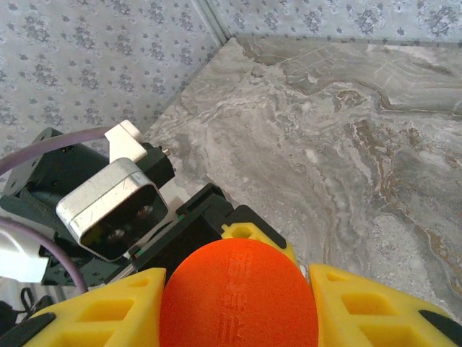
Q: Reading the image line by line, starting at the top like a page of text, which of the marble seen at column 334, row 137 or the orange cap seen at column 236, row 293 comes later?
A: the orange cap
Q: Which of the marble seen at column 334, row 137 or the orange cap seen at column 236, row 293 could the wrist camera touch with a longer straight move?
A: the marble
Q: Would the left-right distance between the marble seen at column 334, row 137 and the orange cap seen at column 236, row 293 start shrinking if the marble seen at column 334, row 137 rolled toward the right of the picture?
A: no
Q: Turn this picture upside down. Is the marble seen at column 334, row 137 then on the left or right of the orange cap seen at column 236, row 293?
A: left
